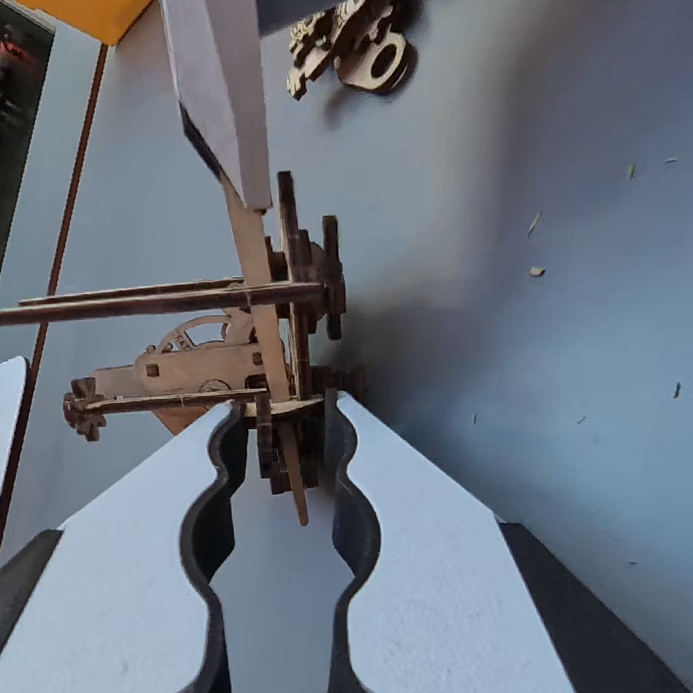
distance from camera to point (31, 224)?
(A) 21 centimetres (B) 79 centimetres (C) 33 centimetres (D) 51 centimetres
(D) 51 centimetres

distance from camera to the strip located at (270, 325)?
(A) 6 centimetres (B) 4 centimetres (C) 9 centimetres (D) 14 centimetres
(D) 14 centimetres

distance from camera to point (164, 136)?
(A) 21 centimetres (B) 34 centimetres
(B) 34 centimetres

